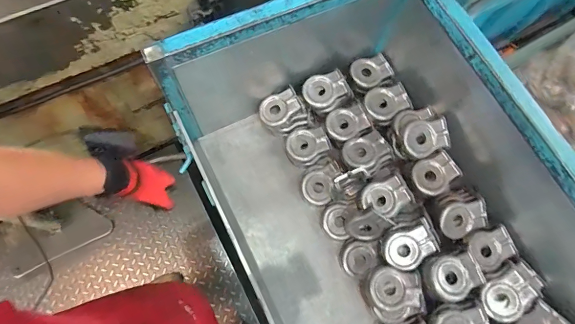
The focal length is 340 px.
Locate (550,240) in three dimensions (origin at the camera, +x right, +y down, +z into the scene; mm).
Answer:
(647, 192, 846)

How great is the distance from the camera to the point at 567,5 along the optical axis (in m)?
1.743

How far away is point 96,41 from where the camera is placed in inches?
27.96

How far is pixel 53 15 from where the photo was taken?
0.611 meters

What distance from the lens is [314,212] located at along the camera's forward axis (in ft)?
3.098

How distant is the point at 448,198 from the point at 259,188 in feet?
1.622

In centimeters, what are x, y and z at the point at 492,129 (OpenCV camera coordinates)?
(51.8, -8.2, 86.7)

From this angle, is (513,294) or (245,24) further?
(513,294)

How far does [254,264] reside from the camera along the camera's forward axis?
2.955ft

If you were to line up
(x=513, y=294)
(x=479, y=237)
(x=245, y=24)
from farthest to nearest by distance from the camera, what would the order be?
(x=479, y=237) → (x=513, y=294) → (x=245, y=24)

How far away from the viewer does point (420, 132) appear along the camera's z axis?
88.9 centimetres

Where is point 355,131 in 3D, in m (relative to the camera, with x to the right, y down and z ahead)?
(0.190, -0.086, 0.961)

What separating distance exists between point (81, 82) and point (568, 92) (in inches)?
73.31

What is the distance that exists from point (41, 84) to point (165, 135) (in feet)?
1.512

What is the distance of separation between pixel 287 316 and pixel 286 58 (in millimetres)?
645

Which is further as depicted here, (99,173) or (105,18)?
(105,18)

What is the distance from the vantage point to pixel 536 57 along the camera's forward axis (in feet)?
5.309

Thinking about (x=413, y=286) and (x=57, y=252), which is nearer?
(x=413, y=286)

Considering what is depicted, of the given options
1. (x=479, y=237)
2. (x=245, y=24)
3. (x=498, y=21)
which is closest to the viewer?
(x=245, y=24)

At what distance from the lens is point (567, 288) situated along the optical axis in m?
0.807

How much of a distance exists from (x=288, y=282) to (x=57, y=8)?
769 millimetres

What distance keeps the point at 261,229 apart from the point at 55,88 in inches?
23.35

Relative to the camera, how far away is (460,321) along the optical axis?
0.754m
